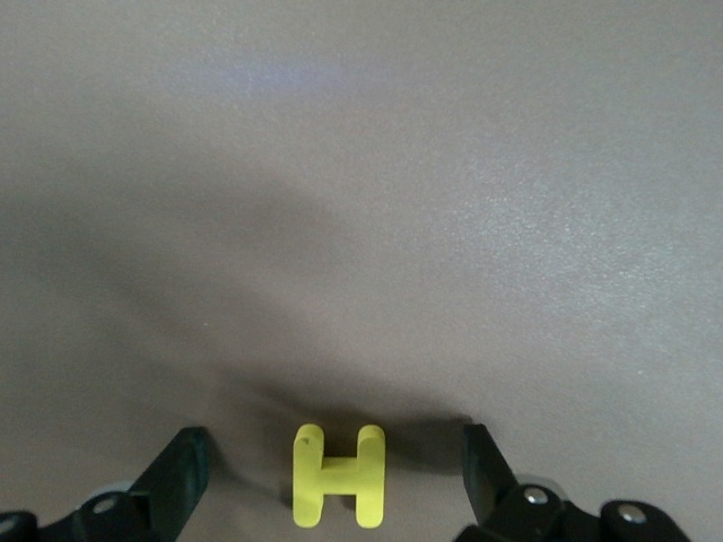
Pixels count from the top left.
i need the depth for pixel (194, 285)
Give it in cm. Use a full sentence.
The depth of pixel (194, 285) is 14.1 cm.
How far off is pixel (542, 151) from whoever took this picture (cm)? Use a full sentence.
Seen from the camera, pixel (542, 151) lies at a depth of 14.0 cm.
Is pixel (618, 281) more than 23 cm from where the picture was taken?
no
